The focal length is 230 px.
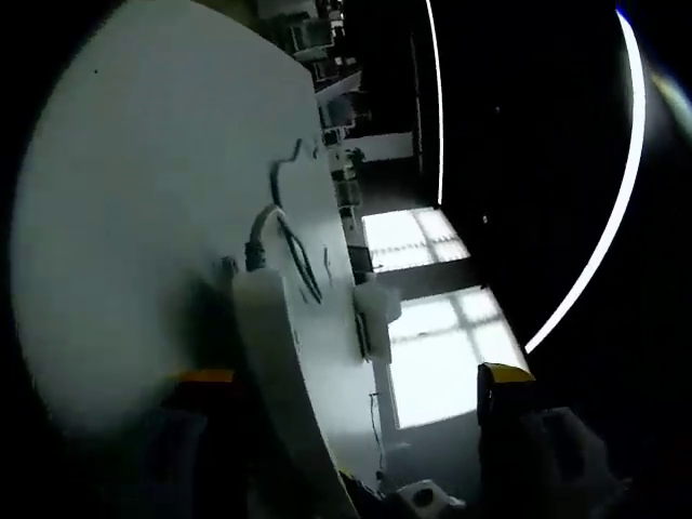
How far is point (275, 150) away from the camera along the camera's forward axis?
0.24 metres

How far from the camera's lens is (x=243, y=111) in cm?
15.6

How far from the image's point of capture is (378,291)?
1169 millimetres

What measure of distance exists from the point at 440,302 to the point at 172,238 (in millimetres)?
3336

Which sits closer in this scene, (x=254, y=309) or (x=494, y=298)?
(x=254, y=309)

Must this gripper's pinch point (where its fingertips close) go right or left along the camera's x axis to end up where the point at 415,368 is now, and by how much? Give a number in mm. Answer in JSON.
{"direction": "right", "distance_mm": 686}

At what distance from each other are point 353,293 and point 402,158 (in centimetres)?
521.9

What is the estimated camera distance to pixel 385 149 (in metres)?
5.16

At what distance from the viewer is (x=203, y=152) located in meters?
0.10

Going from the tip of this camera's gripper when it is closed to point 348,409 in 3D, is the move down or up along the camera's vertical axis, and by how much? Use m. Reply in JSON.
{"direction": "down", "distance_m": 0.282}

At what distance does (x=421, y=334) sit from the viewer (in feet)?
9.23

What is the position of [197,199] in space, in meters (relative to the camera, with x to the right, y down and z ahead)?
(-0.090, -0.034, 0.099)

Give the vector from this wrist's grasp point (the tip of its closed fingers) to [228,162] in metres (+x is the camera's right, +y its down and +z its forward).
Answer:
(-0.093, -0.121, 0.010)

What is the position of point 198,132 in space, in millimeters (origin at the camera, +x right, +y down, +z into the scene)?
(-98, -77, 95)

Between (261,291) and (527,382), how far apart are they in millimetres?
118

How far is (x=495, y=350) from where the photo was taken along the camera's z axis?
2.42 metres

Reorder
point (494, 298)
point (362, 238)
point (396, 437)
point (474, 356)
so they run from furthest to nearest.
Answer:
point (362, 238) > point (494, 298) > point (474, 356) > point (396, 437)

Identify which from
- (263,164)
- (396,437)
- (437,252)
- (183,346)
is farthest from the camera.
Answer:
(437,252)

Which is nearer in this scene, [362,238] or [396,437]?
[396,437]

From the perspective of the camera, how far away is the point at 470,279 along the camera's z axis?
3.24 metres

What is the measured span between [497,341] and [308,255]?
10.138ft

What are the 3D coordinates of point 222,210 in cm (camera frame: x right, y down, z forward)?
(-9.0, -3.2, 12.6)

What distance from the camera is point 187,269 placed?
87 mm

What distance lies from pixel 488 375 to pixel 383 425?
265.1 centimetres

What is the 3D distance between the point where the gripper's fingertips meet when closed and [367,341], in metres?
1.09

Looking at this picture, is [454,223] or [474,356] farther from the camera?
[454,223]

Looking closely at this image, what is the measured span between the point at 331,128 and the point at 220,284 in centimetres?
295.3
